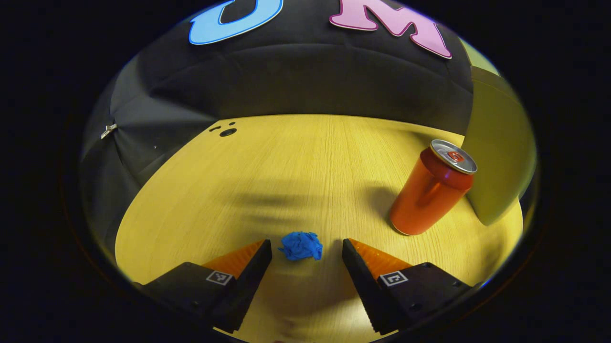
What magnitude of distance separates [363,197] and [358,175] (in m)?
0.049

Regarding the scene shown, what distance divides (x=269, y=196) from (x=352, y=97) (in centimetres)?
34.0

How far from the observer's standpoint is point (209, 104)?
1.188ft

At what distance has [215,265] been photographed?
8.2cm

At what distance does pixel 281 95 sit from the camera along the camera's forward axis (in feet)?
1.153

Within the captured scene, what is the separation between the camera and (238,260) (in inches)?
3.78

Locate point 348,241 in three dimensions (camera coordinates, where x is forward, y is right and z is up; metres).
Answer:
(0.137, 0.043, -0.076)

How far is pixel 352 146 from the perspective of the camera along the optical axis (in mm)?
291

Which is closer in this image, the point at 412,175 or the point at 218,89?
the point at 412,175

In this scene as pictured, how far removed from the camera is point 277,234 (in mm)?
166

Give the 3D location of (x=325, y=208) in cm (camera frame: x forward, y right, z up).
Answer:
(19.1, 2.6, -4.9)

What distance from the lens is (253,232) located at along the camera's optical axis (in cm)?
16.8

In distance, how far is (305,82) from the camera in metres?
0.313

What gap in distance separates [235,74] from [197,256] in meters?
0.453

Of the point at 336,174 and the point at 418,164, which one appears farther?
the point at 336,174

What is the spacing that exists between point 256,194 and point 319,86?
0.319 meters

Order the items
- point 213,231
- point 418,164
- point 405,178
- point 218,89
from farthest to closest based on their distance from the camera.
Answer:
point 218,89 → point 405,178 → point 213,231 → point 418,164

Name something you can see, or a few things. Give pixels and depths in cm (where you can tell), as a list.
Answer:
- wooden desktop (286, 181): 23.0 cm
- pale green bin (499, 156)
- orange pop can (429, 193): 9.7 cm
- blue crumpled paper (301, 246): 13.8 cm
